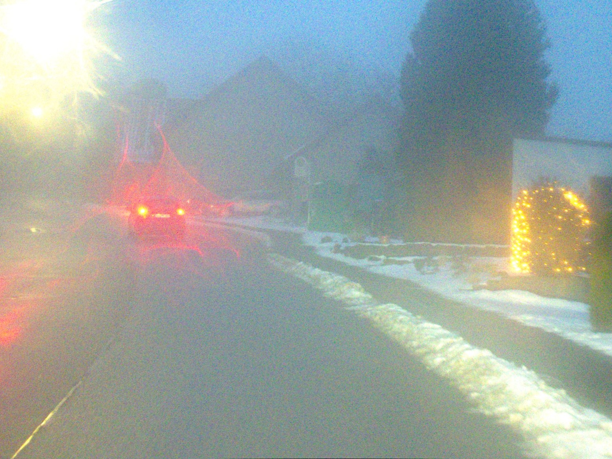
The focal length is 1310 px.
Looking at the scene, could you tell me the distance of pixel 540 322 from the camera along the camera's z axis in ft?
56.6

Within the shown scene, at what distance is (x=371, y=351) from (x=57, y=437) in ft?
19.1

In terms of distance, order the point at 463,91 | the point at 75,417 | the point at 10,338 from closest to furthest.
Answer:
1. the point at 75,417
2. the point at 10,338
3. the point at 463,91

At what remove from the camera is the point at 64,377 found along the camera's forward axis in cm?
1146

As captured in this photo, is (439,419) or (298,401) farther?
(298,401)

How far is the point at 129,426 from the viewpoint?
30.0 ft

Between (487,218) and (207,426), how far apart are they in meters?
30.5

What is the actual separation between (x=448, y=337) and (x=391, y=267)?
47.9 ft

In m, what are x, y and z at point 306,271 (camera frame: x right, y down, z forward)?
(0.01, 0.88, 27.92)

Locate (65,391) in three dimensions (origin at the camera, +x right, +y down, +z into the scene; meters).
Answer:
(-1.96, 1.31, 10.70)

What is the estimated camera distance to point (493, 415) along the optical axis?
9550 millimetres

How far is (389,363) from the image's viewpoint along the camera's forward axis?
13.0 m

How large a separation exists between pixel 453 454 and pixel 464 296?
1322 centimetres

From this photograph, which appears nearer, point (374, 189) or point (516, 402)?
point (516, 402)

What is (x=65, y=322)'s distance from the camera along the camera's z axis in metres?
16.5

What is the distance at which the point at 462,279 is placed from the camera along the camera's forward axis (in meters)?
23.9

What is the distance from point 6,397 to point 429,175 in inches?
1174

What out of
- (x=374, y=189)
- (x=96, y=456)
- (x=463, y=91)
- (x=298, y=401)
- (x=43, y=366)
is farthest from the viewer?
(x=374, y=189)

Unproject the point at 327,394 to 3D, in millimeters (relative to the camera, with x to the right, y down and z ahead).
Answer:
(176, 1346, 10750)

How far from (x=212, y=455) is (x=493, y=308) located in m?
11.8

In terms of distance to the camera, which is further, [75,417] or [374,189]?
[374,189]

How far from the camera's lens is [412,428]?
907cm

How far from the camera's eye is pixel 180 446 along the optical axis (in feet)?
27.6
